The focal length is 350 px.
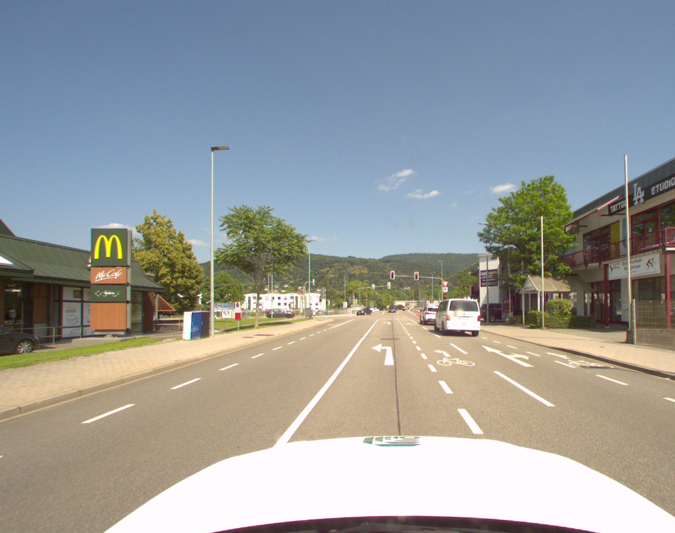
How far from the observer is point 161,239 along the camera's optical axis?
4189 cm

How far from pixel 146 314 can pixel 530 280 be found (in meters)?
28.4

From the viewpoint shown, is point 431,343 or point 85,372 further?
point 431,343

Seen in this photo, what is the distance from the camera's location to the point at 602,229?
24561 mm

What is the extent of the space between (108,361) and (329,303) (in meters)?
59.9

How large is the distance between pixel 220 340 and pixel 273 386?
970 cm

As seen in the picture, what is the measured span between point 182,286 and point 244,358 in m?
36.0

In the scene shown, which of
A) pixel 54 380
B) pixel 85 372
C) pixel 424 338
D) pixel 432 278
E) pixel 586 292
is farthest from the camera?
pixel 432 278

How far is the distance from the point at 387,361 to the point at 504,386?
3.50m

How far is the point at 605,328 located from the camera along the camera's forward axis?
18763 mm

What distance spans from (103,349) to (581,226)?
30.0 m

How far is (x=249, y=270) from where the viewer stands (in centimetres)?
2672

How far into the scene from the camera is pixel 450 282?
4383 cm

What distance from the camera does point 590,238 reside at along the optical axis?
24736 millimetres

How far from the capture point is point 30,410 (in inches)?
237

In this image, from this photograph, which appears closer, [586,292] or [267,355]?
[267,355]

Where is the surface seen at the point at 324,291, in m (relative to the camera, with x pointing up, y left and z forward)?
(-2.65, 1.09, 37.31)

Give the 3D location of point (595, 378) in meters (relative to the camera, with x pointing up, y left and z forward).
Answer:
(-2.33, -5.49, 6.50)

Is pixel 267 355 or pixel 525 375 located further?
pixel 267 355

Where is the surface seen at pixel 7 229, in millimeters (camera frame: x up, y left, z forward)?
(1593, 15874, 19873)

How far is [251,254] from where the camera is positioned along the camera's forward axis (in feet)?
80.4

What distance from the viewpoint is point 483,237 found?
87.3ft

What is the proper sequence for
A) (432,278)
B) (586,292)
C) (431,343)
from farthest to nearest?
(432,278), (586,292), (431,343)
